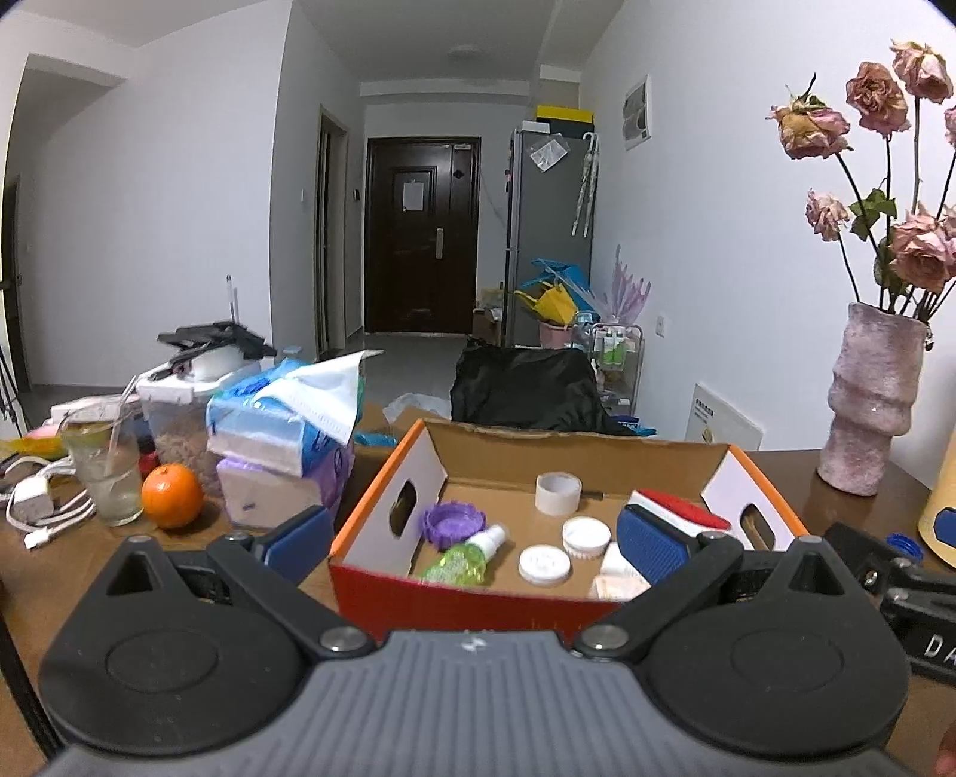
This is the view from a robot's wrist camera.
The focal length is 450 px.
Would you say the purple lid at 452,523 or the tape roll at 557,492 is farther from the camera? I think the tape roll.
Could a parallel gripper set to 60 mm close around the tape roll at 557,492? Yes
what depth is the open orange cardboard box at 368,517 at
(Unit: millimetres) 290 mm from the camera.
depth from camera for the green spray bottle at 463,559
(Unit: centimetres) 30.8 cm, roughly.
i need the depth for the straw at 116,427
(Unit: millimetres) Roughly 330 mm.
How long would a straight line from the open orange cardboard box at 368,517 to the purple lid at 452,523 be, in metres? About 0.099 m apart.
